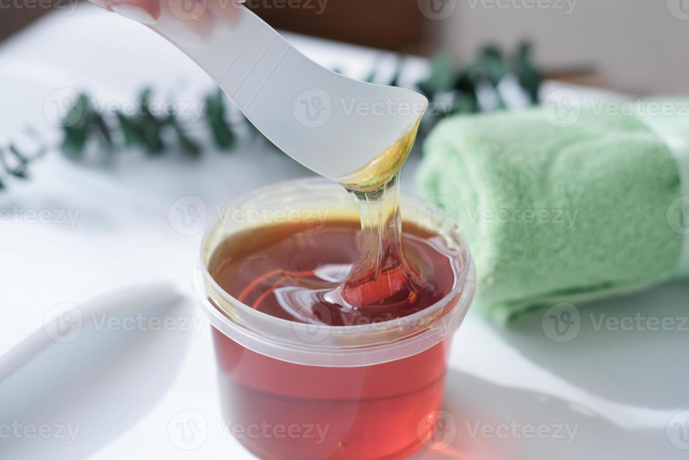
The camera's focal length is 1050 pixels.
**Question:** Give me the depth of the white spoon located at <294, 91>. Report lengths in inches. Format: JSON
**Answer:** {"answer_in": 14.6}

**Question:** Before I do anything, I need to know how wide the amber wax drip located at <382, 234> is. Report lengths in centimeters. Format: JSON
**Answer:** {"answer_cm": 1.5}

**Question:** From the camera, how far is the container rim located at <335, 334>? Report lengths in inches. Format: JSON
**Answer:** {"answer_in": 14.5}

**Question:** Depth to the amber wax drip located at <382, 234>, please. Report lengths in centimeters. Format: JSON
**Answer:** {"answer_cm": 40.0}

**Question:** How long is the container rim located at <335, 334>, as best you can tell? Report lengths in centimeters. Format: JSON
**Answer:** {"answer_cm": 9.4}

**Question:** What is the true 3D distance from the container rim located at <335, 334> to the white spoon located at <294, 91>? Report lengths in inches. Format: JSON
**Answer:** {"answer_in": 3.4}

